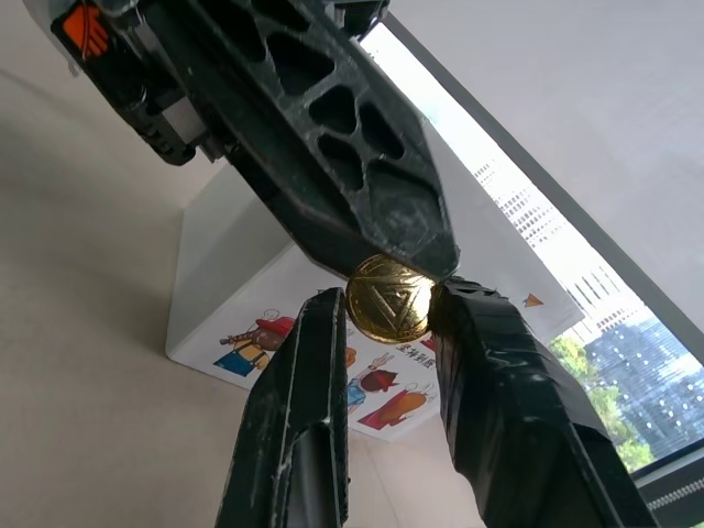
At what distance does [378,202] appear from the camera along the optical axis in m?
0.070

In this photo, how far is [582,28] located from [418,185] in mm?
821

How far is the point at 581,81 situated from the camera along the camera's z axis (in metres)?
0.699

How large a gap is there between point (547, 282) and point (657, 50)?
0.684 metres

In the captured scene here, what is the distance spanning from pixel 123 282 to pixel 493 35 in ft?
2.627

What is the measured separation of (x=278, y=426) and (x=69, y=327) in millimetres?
128

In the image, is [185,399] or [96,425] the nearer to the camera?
[96,425]

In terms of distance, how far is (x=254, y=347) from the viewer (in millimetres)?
185

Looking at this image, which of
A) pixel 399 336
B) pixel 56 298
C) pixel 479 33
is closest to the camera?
pixel 399 336

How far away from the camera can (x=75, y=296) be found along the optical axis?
16.2 centimetres

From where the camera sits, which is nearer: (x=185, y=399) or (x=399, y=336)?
(x=399, y=336)

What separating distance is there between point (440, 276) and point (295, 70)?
4.2cm

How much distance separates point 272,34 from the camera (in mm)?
67

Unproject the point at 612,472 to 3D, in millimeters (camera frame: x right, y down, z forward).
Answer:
(34, 27, 55)

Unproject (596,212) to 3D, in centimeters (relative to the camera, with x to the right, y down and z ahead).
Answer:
(40.3, -8.2, 68.6)

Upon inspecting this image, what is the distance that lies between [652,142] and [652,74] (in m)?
0.105

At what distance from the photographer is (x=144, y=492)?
13.6 cm

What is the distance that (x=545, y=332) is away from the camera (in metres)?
0.209

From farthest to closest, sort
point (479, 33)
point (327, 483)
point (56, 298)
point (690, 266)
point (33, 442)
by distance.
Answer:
1. point (479, 33)
2. point (690, 266)
3. point (56, 298)
4. point (33, 442)
5. point (327, 483)

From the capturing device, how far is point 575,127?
70.3cm

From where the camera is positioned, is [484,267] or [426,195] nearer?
[426,195]

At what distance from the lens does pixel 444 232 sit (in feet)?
0.243

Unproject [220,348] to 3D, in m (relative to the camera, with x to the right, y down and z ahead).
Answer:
(-0.052, 0.035, 0.181)
